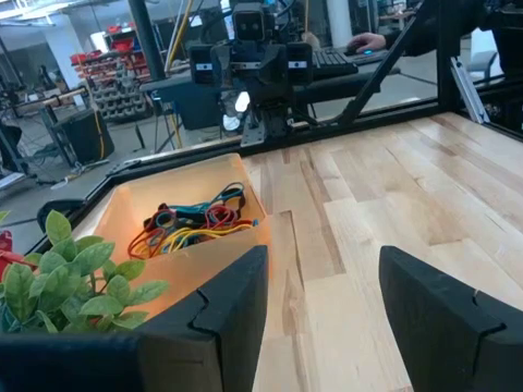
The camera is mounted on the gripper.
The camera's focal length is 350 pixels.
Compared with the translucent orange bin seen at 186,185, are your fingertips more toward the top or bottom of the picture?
bottom
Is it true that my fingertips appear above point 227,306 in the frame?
yes
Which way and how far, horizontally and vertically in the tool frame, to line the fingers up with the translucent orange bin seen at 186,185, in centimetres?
14.5 centimetres to the left, 8.1 centimetres down
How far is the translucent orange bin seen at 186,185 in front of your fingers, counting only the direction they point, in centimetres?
~32.8 centimetres
